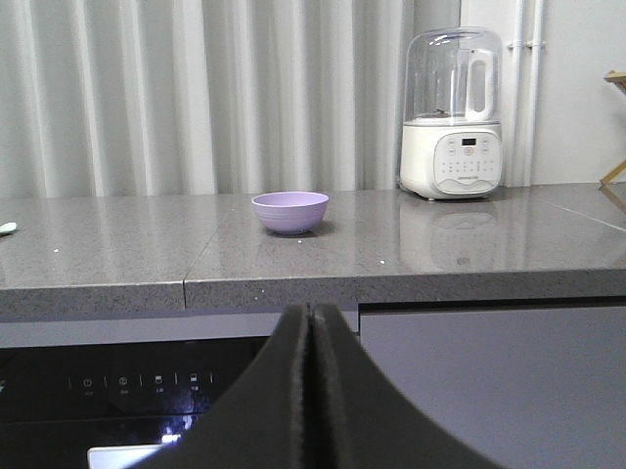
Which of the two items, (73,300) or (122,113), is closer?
(73,300)

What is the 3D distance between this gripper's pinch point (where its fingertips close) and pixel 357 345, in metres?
0.026

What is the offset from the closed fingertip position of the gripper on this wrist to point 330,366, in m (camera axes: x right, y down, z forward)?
(0.003, -0.003, -0.033)

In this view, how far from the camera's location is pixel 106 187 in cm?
123.1

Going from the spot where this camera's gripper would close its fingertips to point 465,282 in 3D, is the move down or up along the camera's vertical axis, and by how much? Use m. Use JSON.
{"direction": "down", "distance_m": 0.053}

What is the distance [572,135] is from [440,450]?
1352 millimetres

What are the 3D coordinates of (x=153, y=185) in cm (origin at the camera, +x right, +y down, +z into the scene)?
(-40.3, -8.4, 122.9)

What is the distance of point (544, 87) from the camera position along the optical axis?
1.201 metres

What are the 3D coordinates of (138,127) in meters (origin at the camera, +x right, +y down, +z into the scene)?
(-0.433, -0.227, 1.214)

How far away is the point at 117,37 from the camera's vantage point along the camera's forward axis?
3.870 ft

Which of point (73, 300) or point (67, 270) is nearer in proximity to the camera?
point (73, 300)

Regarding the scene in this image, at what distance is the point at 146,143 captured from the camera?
1.204m

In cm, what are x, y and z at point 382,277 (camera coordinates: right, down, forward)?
(9.0, 7.5, 62.3)

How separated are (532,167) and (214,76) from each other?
828 millimetres

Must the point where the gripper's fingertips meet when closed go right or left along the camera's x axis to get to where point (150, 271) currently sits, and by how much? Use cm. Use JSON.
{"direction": "left", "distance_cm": 21.9}

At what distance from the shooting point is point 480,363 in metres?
0.668

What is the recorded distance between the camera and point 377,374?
86 millimetres

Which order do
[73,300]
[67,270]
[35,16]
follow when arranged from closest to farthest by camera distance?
[73,300]
[67,270]
[35,16]

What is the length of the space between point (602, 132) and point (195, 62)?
1.022 meters

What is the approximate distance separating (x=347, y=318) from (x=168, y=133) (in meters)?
0.793

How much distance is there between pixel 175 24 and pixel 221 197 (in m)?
0.428

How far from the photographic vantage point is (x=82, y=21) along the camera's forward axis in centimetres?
113.1

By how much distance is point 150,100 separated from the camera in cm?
118.5

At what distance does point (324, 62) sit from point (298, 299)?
755mm

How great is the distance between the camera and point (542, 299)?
2.156 feet

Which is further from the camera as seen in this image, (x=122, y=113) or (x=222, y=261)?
(x=122, y=113)

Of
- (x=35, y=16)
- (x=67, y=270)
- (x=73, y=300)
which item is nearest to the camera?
(x=73, y=300)
